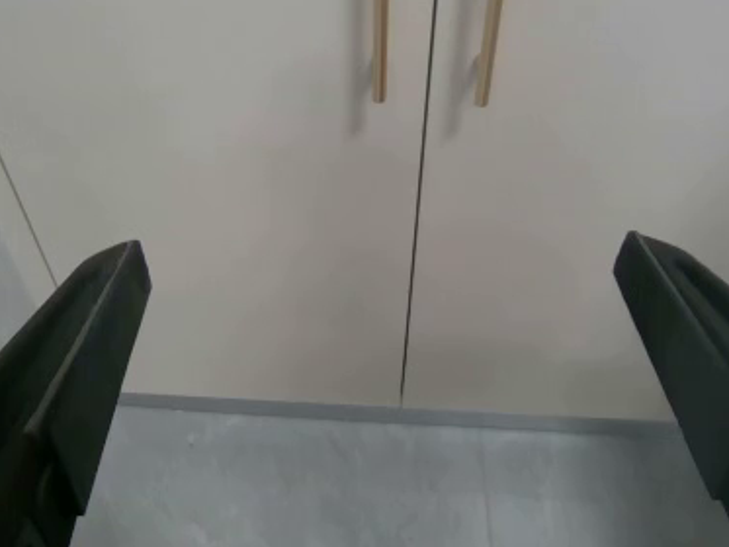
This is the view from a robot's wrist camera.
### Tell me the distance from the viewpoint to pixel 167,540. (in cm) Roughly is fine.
78 cm

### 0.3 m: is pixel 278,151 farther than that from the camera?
yes

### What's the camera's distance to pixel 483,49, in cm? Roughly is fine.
46 cm

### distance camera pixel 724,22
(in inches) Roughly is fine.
18 in

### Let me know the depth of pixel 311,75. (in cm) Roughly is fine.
50 cm

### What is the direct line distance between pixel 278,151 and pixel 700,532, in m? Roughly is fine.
0.73 m

